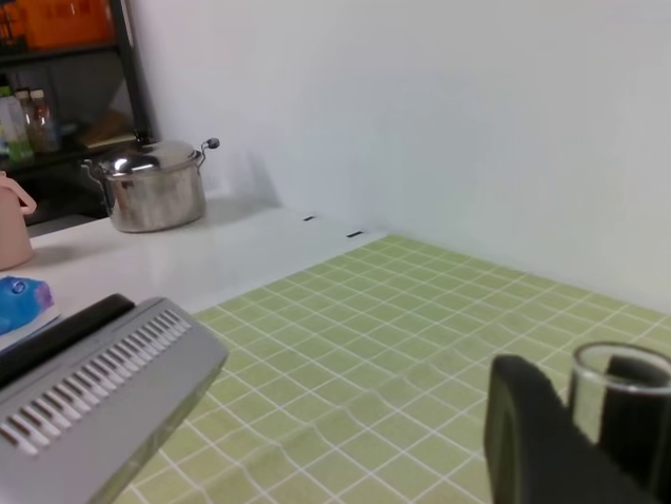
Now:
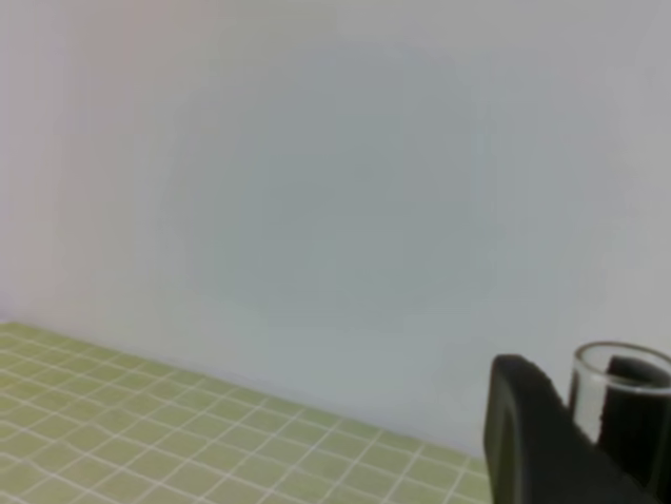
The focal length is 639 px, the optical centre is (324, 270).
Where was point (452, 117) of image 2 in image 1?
out of view
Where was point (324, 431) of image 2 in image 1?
out of view
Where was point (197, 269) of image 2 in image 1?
[591, 185]
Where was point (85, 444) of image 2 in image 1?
[496, 340]
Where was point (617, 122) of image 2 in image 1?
out of view
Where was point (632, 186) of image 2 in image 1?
out of view
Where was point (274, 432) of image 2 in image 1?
out of view
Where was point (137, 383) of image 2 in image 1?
[524, 292]
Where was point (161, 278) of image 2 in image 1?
[548, 195]
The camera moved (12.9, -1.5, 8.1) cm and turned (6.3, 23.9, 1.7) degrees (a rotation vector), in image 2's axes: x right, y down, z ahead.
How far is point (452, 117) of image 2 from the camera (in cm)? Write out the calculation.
In image 1: out of view, so can't triangulate
Depth by eye ≈ 58.3 cm
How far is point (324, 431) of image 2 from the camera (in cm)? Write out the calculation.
In image 1: out of view, so can't triangulate
Depth by eye ≈ 68.6 cm
